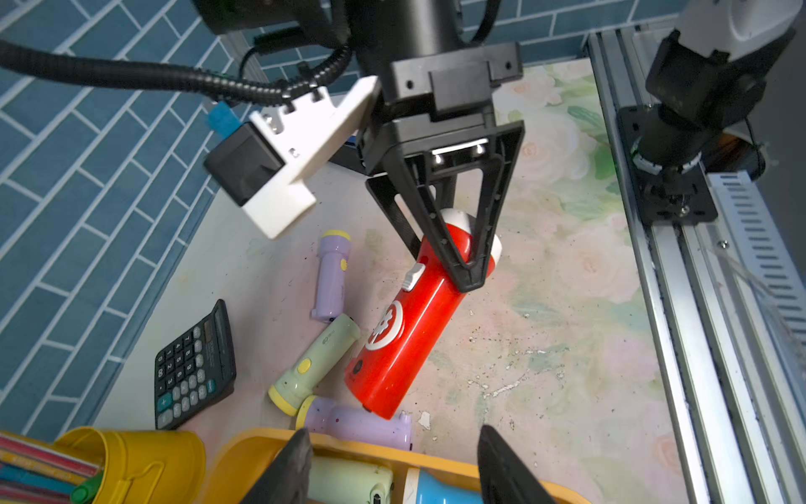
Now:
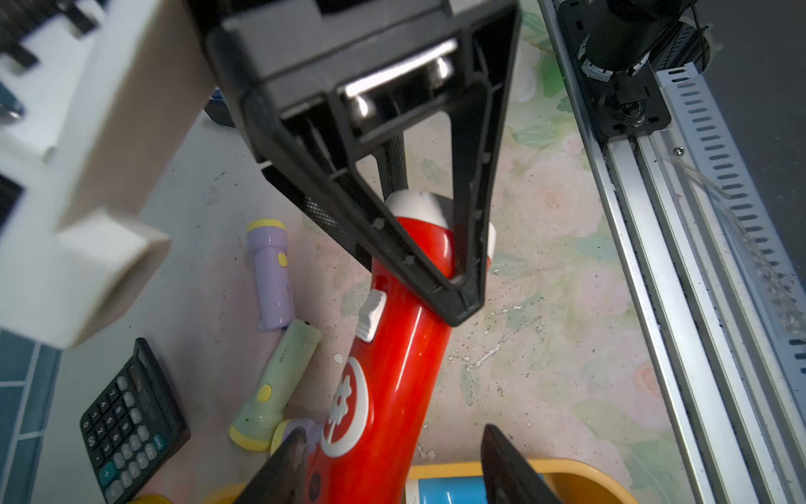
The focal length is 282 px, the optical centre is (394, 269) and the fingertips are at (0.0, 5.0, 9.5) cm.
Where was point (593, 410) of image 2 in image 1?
[605, 469]
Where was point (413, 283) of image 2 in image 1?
[443, 256]
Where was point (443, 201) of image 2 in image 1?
[471, 219]
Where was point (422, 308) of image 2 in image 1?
[445, 278]
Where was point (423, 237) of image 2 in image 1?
[455, 235]
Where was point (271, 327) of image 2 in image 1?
[322, 315]
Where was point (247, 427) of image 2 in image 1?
[283, 389]
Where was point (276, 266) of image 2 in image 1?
[337, 268]
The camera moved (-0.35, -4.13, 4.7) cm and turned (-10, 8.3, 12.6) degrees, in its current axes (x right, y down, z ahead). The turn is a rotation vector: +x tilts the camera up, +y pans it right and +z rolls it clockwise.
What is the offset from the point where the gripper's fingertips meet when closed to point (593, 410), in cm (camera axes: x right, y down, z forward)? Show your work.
In image 1: (605, 469)
Lens distortion: small
With the camera's turn undone = (605, 469) rotated by (10, -8.3, -12.6) degrees = (560, 352)
Parallax in y = 352 − 410 = -58 px
Pixels from centre = 352 − 269 = 83 px
Depth = (focal length × move down − pixels from centre × move ahead) / parallax = (282 × (-4.13) − 83 × 4.7) / (-58) = (-1164.66 − 390.1) / (-58) = -1554.76 / (-58) = 26.8 cm
Right of the camera ≈ 19.1 cm
Down from the camera ≈ 12.5 cm
Offset = (right, down, depth) − fingertips = (19.1, 12.5, 26.8) − (0.0, 5.0, 9.5) = (19.1, 7.5, 17.3) cm
Between the fingers? no
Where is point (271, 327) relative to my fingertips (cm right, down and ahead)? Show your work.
In image 1: (322, 315)
Lens distortion: small
With the camera's turn undone = (322, 315) rotated by (10, -8.3, -12.6) degrees = (285, 286)
Parallax in y = 286 − 327 = -41 px
Pixels from centre = 286 − 269 = 17 px
Depth = (focal length × move down − pixels from centre × move ahead) / parallax = (282 × (-4.13) − 17 × 4.7) / (-41) = (-1164.66 − 79.9) / (-41) = -1244.56 / (-41) = 30.4 cm
Right of the camera ≈ -13.2 cm
Down from the camera ≈ 5.8 cm
Offset = (right, down, depth) − fingertips = (-13.2, 5.8, 30.4) − (0.0, 5.0, 9.5) = (-13.2, 0.8, 20.9) cm
Between the fingers? no
